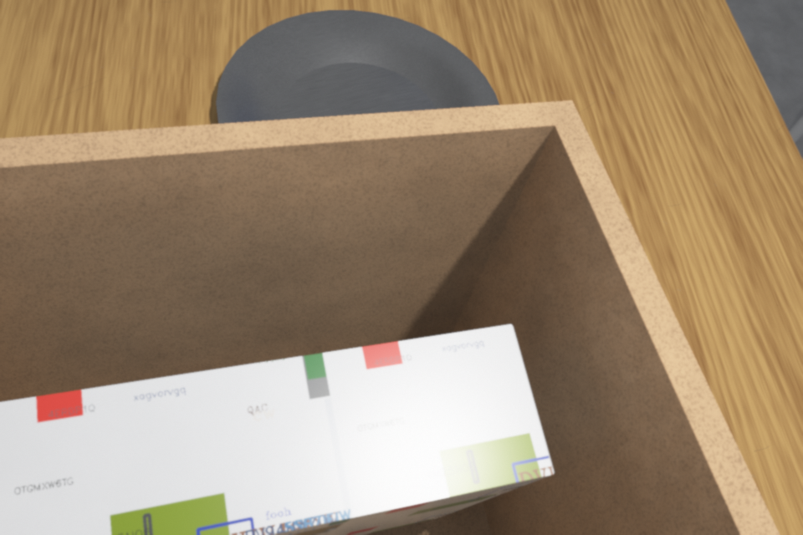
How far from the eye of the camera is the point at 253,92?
0.561 meters

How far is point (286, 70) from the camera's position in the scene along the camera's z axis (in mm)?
584

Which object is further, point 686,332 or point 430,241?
point 686,332

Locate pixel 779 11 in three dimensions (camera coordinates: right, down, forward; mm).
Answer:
(1035, -701, 2057)

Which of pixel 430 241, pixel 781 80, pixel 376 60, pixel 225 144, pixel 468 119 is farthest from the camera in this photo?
pixel 781 80

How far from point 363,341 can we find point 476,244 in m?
0.102

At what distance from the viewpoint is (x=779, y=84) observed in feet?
6.191

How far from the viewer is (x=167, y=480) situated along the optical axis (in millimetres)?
245

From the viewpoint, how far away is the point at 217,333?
37.8 cm

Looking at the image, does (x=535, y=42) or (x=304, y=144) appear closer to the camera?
(x=304, y=144)

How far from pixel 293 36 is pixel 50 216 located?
0.367m

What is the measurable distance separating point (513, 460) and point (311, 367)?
8.0 centimetres

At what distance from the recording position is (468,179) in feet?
1.037

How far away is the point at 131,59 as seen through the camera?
1.881 feet

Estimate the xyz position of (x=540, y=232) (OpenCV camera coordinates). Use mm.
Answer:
(60, -15, 322)

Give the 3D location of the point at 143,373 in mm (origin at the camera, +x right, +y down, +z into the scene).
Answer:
(-136, 56, 396)

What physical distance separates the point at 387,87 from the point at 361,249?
0.289m

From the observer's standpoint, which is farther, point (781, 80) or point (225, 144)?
point (781, 80)

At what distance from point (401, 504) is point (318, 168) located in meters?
0.126

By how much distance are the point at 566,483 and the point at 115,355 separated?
224 mm

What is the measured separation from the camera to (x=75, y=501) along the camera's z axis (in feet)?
0.779

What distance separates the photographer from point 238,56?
56.9 centimetres

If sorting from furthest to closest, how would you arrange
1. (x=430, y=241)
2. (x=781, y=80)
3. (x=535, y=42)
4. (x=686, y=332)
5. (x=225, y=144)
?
(x=781, y=80)
(x=535, y=42)
(x=686, y=332)
(x=430, y=241)
(x=225, y=144)
